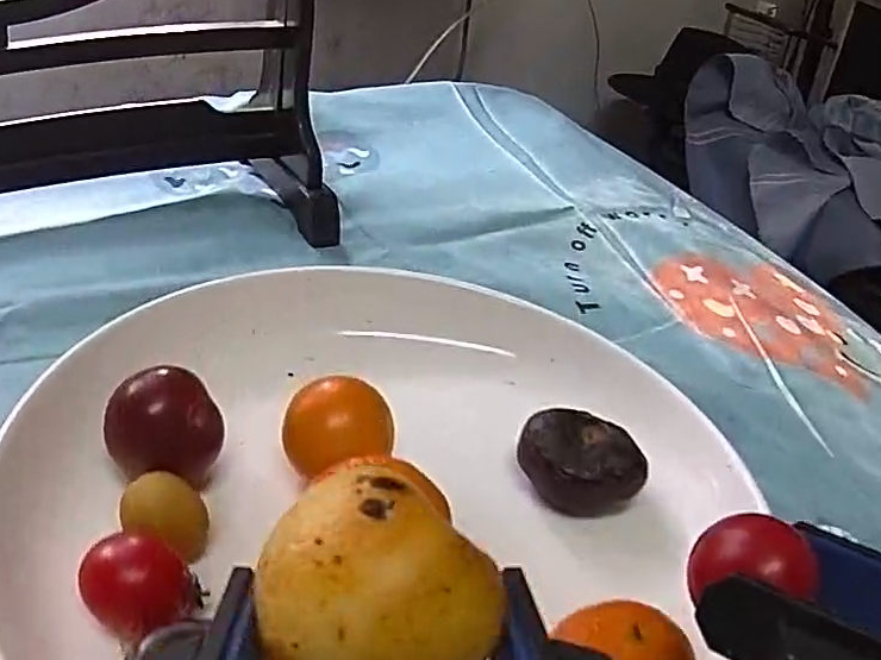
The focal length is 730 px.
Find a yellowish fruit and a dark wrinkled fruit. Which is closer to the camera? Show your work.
Yellowish fruit: pixel (376, 608), depth ≈ 9.8 cm
Dark wrinkled fruit: pixel (582, 463), depth ≈ 24.6 cm
Depths: 9.8 < 24.6
Answer: yellowish fruit
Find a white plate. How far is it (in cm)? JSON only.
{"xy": [463, 360], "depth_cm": 30.7}
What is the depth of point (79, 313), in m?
0.32
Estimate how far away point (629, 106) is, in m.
1.25
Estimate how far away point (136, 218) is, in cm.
38.9
